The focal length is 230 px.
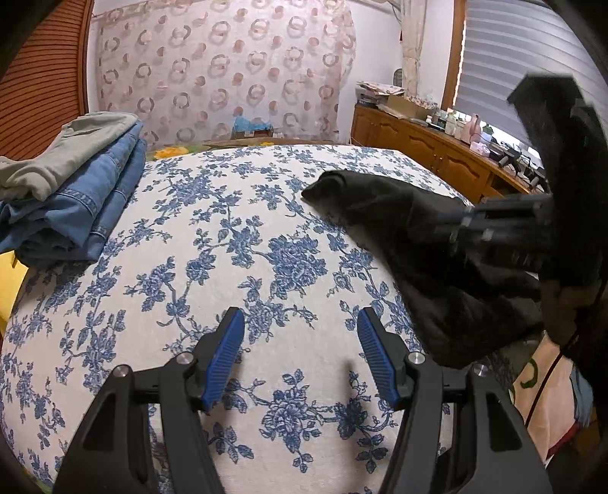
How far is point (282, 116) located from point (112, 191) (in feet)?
6.446

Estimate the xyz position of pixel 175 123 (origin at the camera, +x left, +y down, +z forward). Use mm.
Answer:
(1071, -1084, 1535)

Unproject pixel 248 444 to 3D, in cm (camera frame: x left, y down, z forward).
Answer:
(2.8, 9.9, 8.8)

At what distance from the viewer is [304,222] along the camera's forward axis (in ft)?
0.756

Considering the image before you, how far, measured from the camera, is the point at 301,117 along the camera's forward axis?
6.067 ft

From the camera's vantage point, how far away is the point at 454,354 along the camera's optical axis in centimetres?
12.9

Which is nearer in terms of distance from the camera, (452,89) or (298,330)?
(298,330)

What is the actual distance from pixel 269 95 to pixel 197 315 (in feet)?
6.755

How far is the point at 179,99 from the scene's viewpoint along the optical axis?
141.2 cm

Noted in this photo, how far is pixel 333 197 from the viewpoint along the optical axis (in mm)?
242

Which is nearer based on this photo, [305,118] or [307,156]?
[307,156]

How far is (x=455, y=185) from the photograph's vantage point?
1150 millimetres

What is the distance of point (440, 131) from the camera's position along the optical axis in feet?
4.467

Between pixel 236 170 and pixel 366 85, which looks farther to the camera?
pixel 366 85

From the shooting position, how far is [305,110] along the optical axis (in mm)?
1813

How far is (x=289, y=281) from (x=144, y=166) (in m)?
0.331

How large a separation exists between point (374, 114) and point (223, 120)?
4.274ft

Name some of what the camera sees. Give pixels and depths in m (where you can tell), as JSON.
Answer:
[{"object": "floral bedspread", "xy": [228, 266], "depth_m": 0.179}, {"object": "grey-green garment", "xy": [63, 157]}, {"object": "wooden cabinet", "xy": [429, 152], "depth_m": 1.283}]
